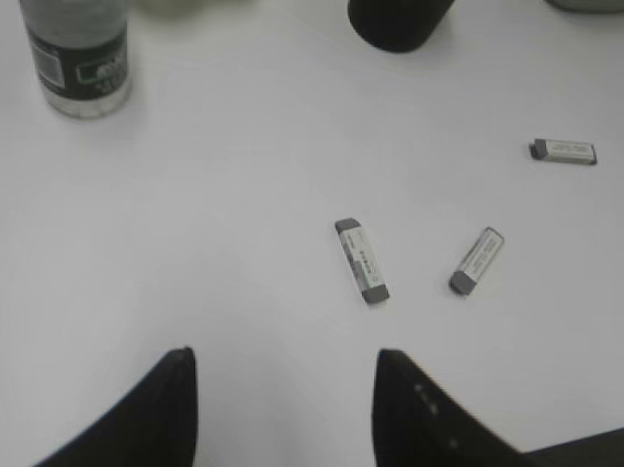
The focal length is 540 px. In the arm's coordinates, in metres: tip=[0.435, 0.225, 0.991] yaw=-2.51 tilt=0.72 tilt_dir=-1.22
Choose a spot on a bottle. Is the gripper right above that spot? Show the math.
Bottle: pixel (77, 35)
Where the gripper would land: (191, 408)
Offset right in the picture ≈ -0.079 m
Offset up in the picture ≈ 0.193 m
Picture right, in the arm's axes = (cos(yaw), sin(yaw)) = (cos(-2.51), sin(-2.51)) = (-0.807, -0.590)
Picture up, in the arm's axes = (-sin(yaw), cos(yaw)) = (0.590, -0.807)
Move = offset right × picture right + offset up × picture up = -0.079 × (-0.807, -0.590) + 0.193 × (0.590, -0.807) = (0.178, -0.109) m
Target = tip + move = (0.435, 0.225) + (0.178, -0.109) = (0.613, 0.116) m
Length of the move = √(0.178² + (-0.109)²) = 0.209 m
Lined up (within 0.02 m)? 0.209 ≥ 0.02, so no
